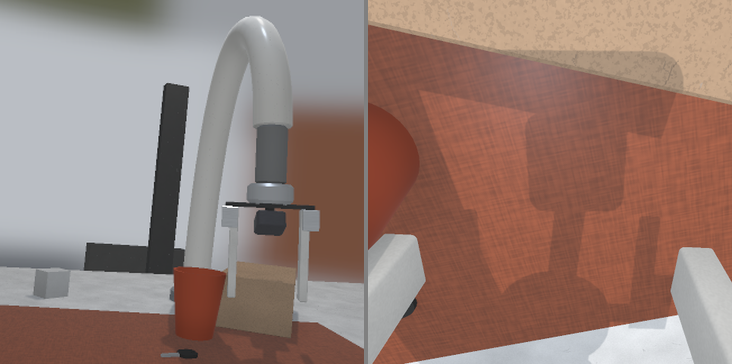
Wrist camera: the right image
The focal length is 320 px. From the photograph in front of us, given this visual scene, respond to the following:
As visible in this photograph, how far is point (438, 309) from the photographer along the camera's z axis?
0.645 ft

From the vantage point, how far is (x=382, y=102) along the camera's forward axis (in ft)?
0.48

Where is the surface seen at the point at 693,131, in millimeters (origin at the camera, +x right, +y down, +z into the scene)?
(66, -23, 143)

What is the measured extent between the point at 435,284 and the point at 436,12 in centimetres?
16.1

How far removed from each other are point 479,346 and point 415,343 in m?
0.04

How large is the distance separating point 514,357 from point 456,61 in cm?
18.1

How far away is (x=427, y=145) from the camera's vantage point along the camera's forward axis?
15.4 centimetres

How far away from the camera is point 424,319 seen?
0.20 meters

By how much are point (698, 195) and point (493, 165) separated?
0.337 ft

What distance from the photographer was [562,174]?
0.16 metres

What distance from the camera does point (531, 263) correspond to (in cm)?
17.9

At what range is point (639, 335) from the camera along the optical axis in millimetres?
200

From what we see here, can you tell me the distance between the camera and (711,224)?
0.16 metres

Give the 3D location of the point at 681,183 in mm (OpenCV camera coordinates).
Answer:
(66, 1, 154)

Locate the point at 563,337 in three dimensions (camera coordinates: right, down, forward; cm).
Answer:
(0.9, 9.8, 20.3)

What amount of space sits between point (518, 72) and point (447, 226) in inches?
3.43

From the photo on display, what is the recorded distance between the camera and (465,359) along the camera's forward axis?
215mm
